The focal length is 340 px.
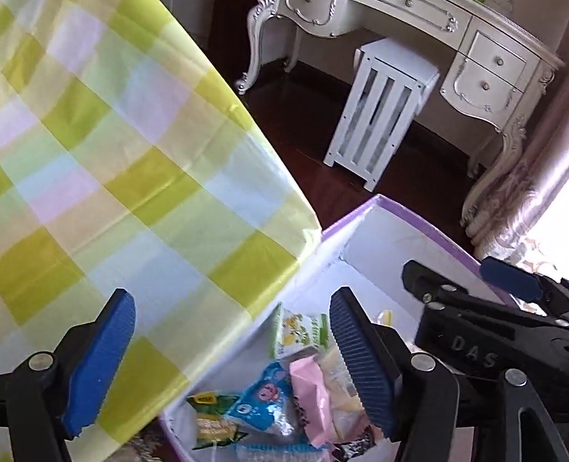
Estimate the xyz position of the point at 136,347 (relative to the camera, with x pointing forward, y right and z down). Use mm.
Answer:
(173, -82, 68)

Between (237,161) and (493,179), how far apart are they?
1.203 meters

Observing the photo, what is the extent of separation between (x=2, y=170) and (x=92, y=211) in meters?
0.102

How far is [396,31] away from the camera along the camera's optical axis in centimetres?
123.4

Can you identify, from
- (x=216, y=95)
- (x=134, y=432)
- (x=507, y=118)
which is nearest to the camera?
(x=134, y=432)

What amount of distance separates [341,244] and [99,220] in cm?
25.8

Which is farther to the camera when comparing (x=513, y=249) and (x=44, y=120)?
(x=513, y=249)

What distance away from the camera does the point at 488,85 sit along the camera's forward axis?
94.5 centimetres

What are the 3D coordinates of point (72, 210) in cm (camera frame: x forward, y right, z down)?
(21.2, -15.2, -1.3)

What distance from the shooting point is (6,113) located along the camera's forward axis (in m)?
0.237

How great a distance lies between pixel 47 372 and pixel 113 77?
0.873 ft

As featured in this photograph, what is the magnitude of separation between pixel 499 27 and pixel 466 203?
69.9 cm

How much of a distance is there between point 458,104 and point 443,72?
0.167 meters

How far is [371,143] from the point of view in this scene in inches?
45.43

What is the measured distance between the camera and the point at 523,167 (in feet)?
3.100

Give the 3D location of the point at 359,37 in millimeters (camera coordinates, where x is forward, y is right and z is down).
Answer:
(1468, 403, -939)

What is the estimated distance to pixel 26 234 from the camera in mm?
189

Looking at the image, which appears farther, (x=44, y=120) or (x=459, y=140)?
(x=459, y=140)

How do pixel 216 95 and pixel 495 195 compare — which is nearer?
pixel 216 95

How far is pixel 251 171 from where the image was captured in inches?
10.20

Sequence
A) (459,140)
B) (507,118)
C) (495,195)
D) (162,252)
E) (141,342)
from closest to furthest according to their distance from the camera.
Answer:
(141,342)
(162,252)
(507,118)
(495,195)
(459,140)

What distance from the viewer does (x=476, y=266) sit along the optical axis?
1.081 feet

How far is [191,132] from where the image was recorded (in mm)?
255
